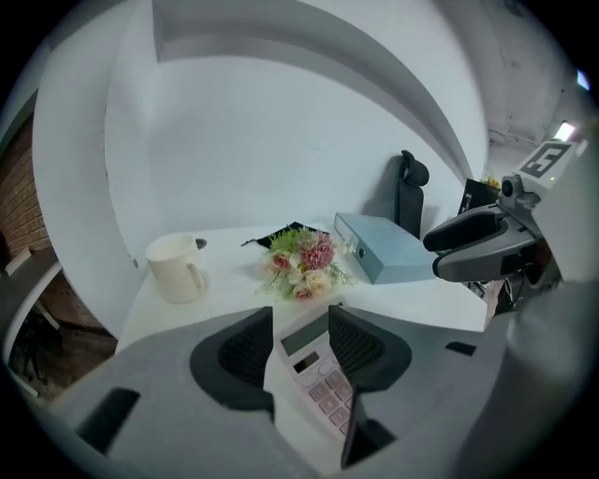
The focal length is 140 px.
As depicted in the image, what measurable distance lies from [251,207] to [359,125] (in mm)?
573

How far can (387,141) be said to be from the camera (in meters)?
0.570

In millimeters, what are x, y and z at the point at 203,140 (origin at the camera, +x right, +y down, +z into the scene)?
(-295, -299, 337)

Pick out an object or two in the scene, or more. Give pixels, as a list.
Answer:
- calculator (314, 369)

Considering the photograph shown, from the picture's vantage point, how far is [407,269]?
270 millimetres

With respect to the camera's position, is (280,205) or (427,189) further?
(427,189)

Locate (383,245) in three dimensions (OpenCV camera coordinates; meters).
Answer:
(0.215, 0.021, 0.328)

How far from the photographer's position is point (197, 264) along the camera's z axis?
7.83 inches

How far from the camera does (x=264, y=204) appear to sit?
1.652ft

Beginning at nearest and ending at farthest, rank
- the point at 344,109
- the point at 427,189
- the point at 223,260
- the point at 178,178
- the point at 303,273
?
the point at 303,273 → the point at 223,260 → the point at 178,178 → the point at 344,109 → the point at 427,189

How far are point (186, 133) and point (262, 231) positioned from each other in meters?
0.405

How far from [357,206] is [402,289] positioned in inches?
19.78

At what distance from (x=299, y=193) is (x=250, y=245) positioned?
285mm

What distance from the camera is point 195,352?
0.128 feet

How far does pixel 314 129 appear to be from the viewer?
0.444 m

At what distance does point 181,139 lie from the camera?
1.001 feet

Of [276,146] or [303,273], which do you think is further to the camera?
[276,146]

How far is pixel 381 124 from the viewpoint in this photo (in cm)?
51.4
